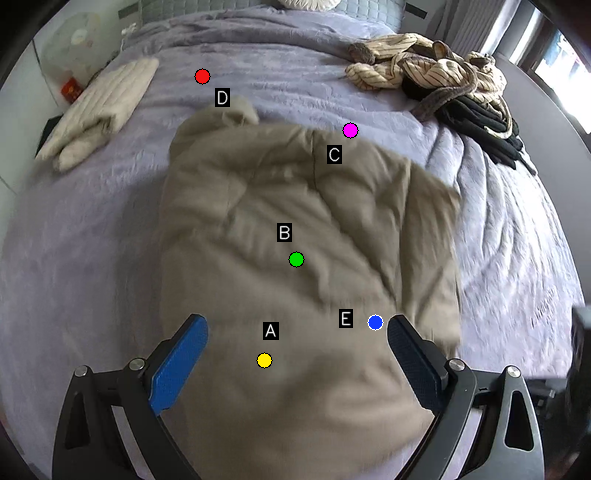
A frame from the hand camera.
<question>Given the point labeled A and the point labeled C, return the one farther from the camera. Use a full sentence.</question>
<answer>Of the point labeled A and the point labeled C, the one with the larger depth is the point labeled C.</answer>
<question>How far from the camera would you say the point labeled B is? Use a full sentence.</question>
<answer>Relative to the camera, the point labeled B sits at a depth of 15.8 cm.</answer>
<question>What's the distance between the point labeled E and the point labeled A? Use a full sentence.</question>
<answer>The segment joining the point labeled E and the point labeled A has a length of 8.1 cm.</answer>
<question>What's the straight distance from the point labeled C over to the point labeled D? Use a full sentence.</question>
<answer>The point labeled C and the point labeled D sit about 36.4 cm from each other.</answer>
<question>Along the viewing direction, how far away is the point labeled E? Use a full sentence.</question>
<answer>Relative to the camera, the point labeled E sits at a depth of 15.3 cm.</answer>
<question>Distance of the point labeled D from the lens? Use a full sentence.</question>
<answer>In this image, the depth of the point labeled D is roughly 37.5 cm.</answer>
